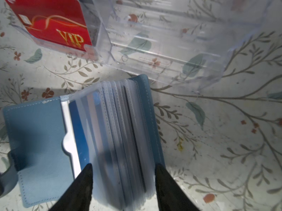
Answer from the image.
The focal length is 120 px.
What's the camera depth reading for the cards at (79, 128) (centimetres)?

10.2 centimetres

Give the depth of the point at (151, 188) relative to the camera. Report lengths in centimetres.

9.6 centimetres

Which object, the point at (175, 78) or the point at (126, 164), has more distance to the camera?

the point at (175, 78)

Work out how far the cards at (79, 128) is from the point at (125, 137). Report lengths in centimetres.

4.6 centimetres

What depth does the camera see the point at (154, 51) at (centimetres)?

12.5 centimetres

